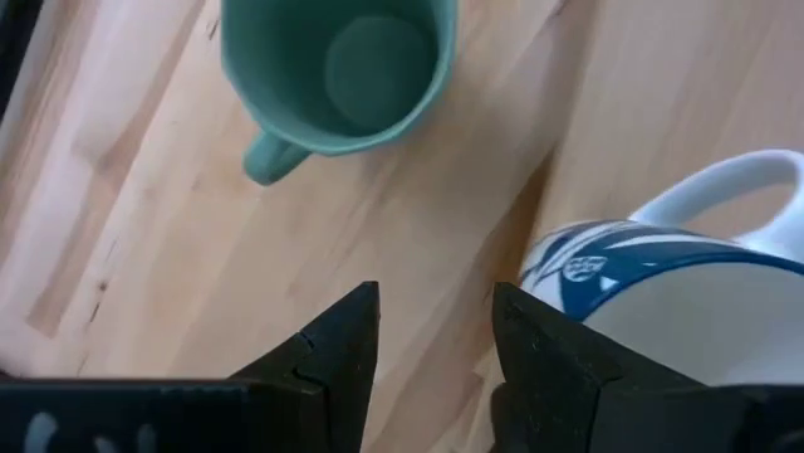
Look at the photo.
If we only count the gripper's forward direction, how far is the teal mug at (337, 69) from the fingertips?
16 centimetres.

Is the teal mug at (337, 69) rightward of where the gripper currently is? True or false?
False.

